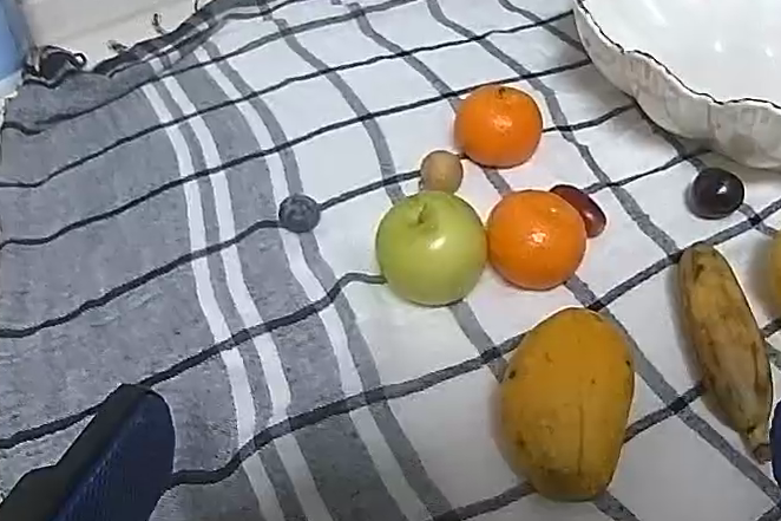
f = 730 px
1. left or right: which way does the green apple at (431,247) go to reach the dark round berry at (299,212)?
left
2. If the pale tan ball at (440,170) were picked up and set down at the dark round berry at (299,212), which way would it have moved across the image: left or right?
left
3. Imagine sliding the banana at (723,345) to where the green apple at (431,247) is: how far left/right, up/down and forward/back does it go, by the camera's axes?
left by 12cm, up by 4cm, forward by 3cm
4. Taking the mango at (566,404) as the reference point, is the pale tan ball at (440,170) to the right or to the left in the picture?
left
